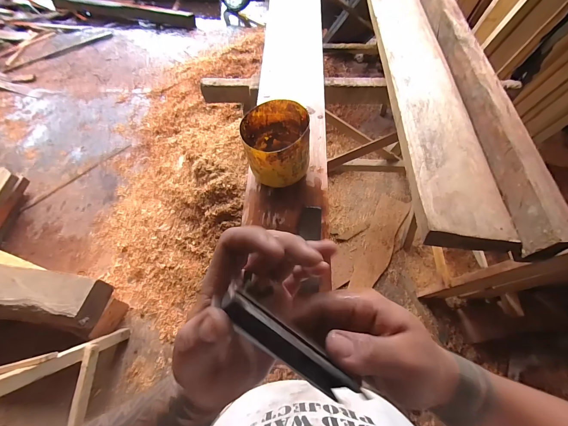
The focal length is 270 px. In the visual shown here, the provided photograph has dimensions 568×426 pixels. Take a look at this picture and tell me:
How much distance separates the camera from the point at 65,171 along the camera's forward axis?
196.5 cm

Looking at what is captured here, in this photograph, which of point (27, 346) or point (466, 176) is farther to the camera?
point (27, 346)

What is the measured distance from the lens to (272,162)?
0.631m

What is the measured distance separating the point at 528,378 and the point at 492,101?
145.5 centimetres

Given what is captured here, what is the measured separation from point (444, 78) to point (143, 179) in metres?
1.790

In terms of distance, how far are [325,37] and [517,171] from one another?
233.5cm

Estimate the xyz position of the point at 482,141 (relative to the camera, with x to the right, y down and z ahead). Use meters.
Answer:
(0.625, -0.224, 0.861)

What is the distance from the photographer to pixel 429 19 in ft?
3.952

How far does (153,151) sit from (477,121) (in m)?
1.930

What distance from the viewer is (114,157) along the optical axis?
197.0 centimetres

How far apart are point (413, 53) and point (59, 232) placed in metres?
2.123

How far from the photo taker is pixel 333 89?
1.101 m

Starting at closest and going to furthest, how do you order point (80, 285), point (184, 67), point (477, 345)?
point (80, 285) < point (477, 345) < point (184, 67)

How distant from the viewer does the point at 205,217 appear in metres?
1.540

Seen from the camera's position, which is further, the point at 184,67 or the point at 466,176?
the point at 184,67

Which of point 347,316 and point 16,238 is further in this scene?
point 16,238

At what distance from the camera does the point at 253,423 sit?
0.331 metres

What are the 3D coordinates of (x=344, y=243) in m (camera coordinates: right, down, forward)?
(0.366, 0.182, 1.643)

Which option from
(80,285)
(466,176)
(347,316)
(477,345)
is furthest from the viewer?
(477,345)

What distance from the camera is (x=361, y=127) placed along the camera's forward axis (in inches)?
84.66

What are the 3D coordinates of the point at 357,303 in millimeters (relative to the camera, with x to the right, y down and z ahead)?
(59, 72, 218)

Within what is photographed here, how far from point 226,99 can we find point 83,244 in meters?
1.263

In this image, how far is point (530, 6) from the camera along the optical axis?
1125 millimetres
